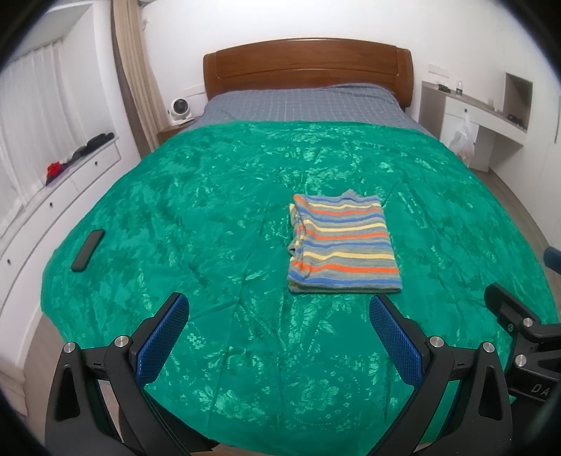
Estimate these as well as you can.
**Question:** Where along the depth axis is the point at x=320, y=250, counting from the camera?
**Answer:** Approx. 14.4in.

**Question:** If I'm looking through this camera, how far away is the green floral bedspread at pixel x=210, y=210?
**Answer:** Approx. 20.0in.

**Question:** I'd like to know which is nearer the camera: the point at x=378, y=290 or the point at x=115, y=116.
**Answer:** The point at x=378, y=290.

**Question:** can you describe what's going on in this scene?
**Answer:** this is a bedroom seen from above the foot of a bed, with dark gripper arms with blue pads reaching in from the bottom of the view. a green patterned cover is spread over the bed, with a striped folded cloth and a dark slim object lying on it. there's a curtained window on the left and a white desk or cabinet on the right.

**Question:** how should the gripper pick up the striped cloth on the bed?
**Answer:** pinch it gently through all its layers near the middle and lift slowly so it stays folded.

**Question:** Which sits in front relative to the camera, the folded striped knit garment at pixel x=342, y=242 or the point at x=115, y=187?
**Answer:** The folded striped knit garment at pixel x=342, y=242.

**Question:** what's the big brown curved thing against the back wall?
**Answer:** a wooden headboard

